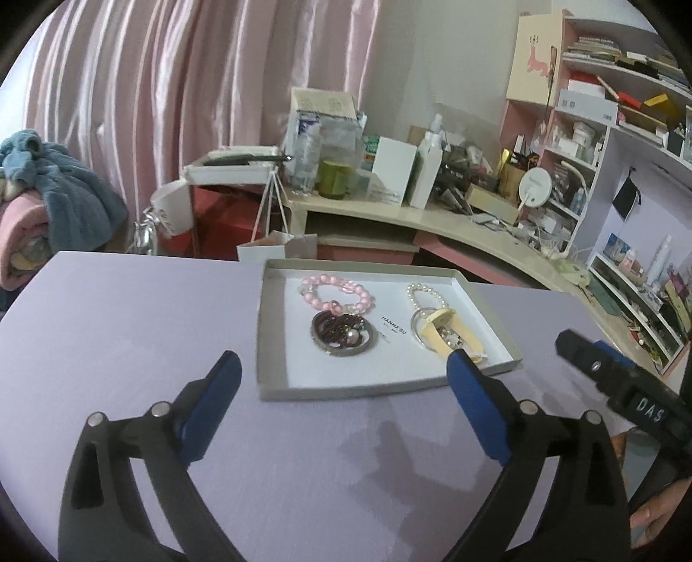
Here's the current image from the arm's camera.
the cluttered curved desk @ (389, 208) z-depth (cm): 72.3
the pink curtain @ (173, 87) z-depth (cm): 55.3
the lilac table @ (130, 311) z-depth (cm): 24.3
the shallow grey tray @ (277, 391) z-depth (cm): 19.7
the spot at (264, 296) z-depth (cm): 31.0
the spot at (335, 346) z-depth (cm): 27.0
